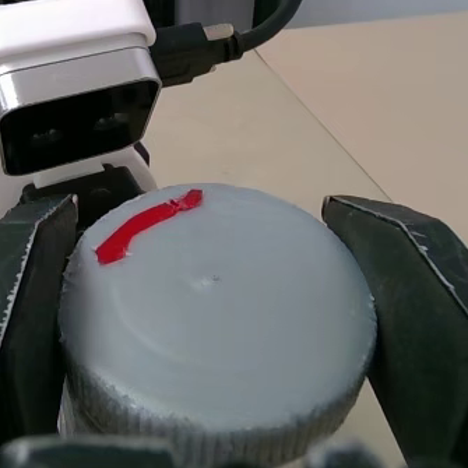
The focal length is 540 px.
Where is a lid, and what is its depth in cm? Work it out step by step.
Position in the image: (218, 312)
Endpoints: (62, 293), (371, 355)
Size in pixels = √((371 - 62)² + (355 - 293)²) = 315 px
Real size ≈ 4.5 cm
Depth = focal length × real size / size in pixels = 540 × 4.5 / 315 = 7.7 cm
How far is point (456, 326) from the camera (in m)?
0.063
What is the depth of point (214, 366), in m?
0.070
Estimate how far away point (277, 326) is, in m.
0.075
